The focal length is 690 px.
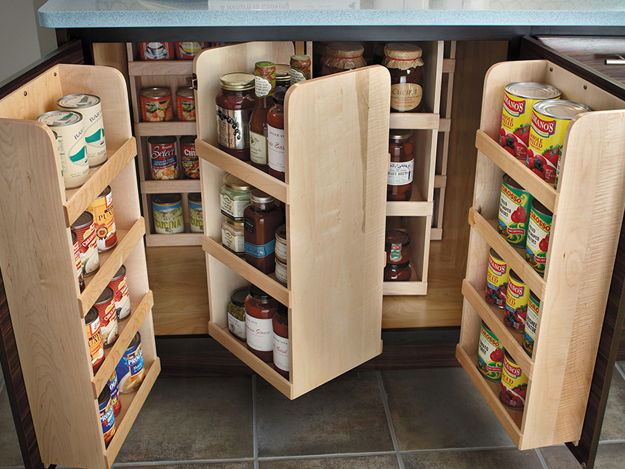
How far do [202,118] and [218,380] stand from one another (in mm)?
776

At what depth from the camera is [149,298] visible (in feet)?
5.52

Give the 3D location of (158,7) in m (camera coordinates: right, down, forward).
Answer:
(-0.34, -0.51, 1.57)

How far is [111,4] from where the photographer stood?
1.57m

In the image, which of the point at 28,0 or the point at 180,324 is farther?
the point at 28,0

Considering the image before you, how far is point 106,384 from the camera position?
155cm

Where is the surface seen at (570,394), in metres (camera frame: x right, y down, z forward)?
(0.54, 0.34, 1.44)

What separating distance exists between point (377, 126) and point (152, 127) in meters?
0.63

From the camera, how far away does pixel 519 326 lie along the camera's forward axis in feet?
5.00

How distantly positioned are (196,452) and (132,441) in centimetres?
17

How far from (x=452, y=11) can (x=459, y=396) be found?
1.03 metres

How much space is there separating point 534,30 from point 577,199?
1.72ft

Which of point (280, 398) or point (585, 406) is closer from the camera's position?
point (585, 406)

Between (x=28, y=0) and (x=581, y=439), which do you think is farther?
(x=28, y=0)

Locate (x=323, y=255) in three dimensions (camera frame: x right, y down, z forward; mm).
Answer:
(24, 47, 1542)

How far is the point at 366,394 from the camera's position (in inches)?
75.7

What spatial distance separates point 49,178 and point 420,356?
3.89 ft

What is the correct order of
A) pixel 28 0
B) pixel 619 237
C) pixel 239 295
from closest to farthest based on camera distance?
pixel 619 237 < pixel 239 295 < pixel 28 0

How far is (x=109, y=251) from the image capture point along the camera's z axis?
4.92 ft

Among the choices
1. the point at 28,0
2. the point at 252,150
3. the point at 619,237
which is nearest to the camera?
the point at 619,237

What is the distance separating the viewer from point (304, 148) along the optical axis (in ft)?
4.54

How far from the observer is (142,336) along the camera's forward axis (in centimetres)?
177

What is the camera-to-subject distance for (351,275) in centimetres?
163
